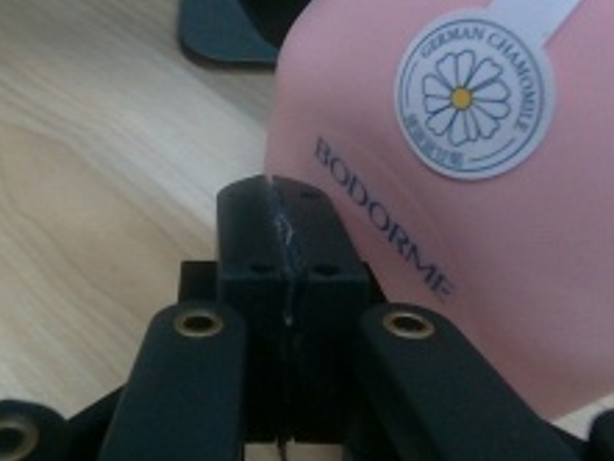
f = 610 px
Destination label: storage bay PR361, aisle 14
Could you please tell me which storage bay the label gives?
The label gives storage bay PR361.
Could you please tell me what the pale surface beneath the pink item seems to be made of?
It seems to be made of wood or a wood-effect laminate.
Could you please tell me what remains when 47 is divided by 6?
The remainder is 5, since 6 times 7 is 42.
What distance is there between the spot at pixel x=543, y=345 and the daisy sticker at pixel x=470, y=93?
3.4 cm
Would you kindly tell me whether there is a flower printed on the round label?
Yes, there is a flower with white petals and a yellow centre printed on it.
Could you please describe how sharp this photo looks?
Slightly soft and grainy.
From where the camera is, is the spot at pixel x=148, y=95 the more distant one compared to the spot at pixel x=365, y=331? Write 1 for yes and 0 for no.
1
